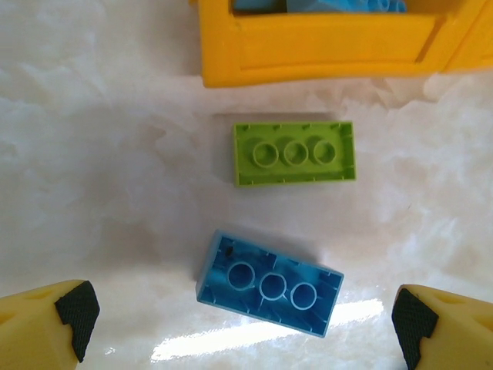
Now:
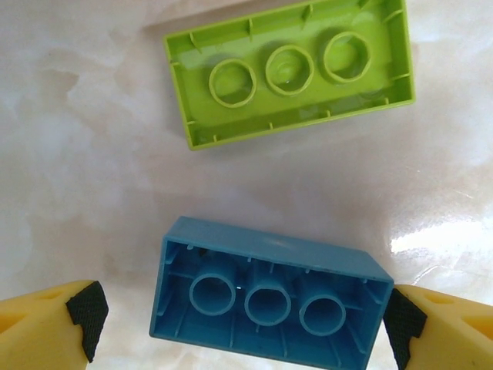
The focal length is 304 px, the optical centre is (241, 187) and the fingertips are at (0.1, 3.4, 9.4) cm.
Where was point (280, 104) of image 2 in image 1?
[287, 170]
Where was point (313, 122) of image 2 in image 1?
[305, 182]
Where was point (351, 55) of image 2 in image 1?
[325, 151]
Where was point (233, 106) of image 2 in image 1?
[264, 167]
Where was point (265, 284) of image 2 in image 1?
[273, 272]
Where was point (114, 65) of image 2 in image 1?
[190, 131]
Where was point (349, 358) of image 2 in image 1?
[316, 327]
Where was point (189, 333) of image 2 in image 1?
[221, 302]
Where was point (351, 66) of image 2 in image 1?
[324, 157]
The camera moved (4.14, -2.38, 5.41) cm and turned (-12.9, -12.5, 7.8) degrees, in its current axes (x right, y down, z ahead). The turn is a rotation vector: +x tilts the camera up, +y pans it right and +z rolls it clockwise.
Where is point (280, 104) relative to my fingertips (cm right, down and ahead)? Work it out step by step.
In image 1: (287, 170)
Lens distortion: small
With the camera's turn undone = (287, 170) rotated by (12.9, 12.5, -7.8) degrees = (354, 84)
Parallax in x = 354 - 280 = 74 px
Pixels from centre = 354 - 241 = 113 px
Depth = (focal length · move right - pixels from centre · move ahead) / parallax = (304 · 4.14 - 113 · 5.41) / 74 = (1258.56 - 611.33) / 74 = 647.23 / 74 = 8.7 cm
Right of the camera = (x - centre x) · depth / focal length = (280 - 241) · 8.7 / 304 = 1.1 cm
Down from the camera = (y - centre y) · depth / focal length = (104 - 187) · 8.7 / 304 = -2.4 cm
Offset = (right, down, depth) - fingertips = (1.1, -2.4, 8.7) - (0.1, 3.4, 9.4) = (1.0, -5.8, -0.7) cm
Between the fingers? no
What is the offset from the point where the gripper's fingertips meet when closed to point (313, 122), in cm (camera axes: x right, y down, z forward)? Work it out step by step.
In image 1: (305, 182)
Lens distortion: small
With the camera's turn undone = (305, 182) rotated by (12.9, 12.5, -7.8) degrees = (376, 94)
Parallax in x = 376 - 313 = 63 px
Pixels from centre = 376 - 241 = 135 px
Depth = (focal length · move right - pixels from centre · move ahead) / parallax = (304 · 4.14 - 135 · 5.41) / 63 = (1258.56 - 730.35) / 63 = 528.21 / 63 = 8.4 cm
Right of the camera = (x - centre x) · depth / focal length = (313 - 241) · 8.4 / 304 = 2.0 cm
Down from the camera = (y - centre y) · depth / focal length = (122 - 187) · 8.4 / 304 = -1.8 cm
Offset = (right, down, depth) - fingertips = (2.0, -1.8, 8.4) - (0.1, 3.4, 9.4) = (1.9, -5.2, -1.0) cm
Between the fingers? no
